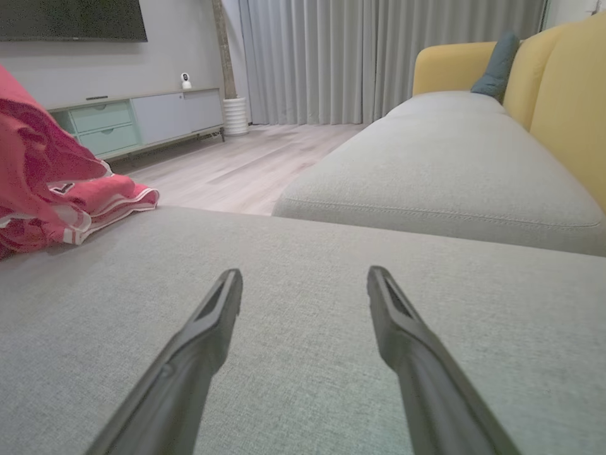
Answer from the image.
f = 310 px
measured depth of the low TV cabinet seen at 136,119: 89.0 inches
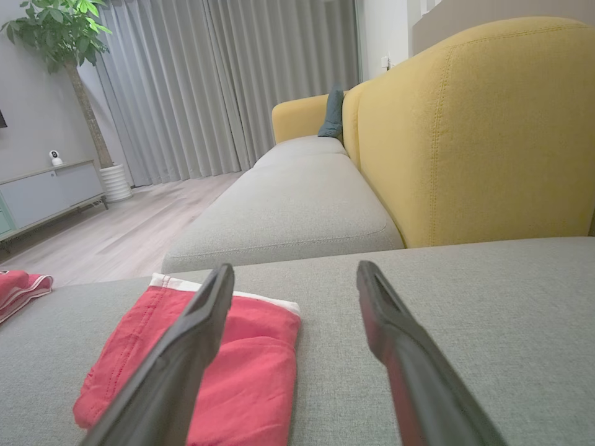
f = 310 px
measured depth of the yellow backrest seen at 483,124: 19.5 inches
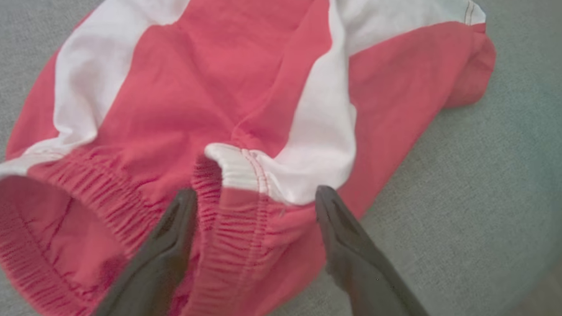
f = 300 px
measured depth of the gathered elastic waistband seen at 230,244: 4.0 inches
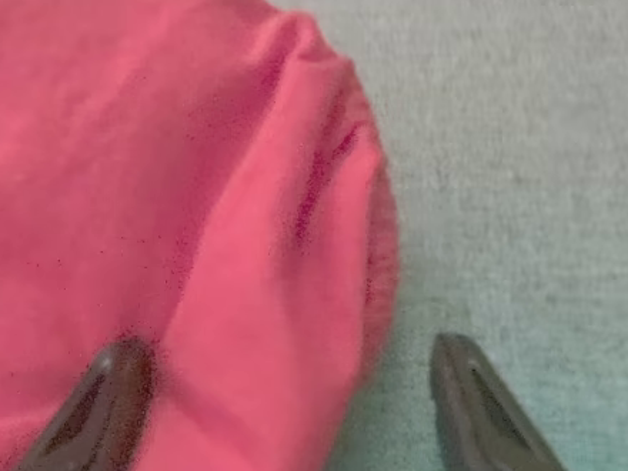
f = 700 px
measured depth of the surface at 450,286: 5.2 inches
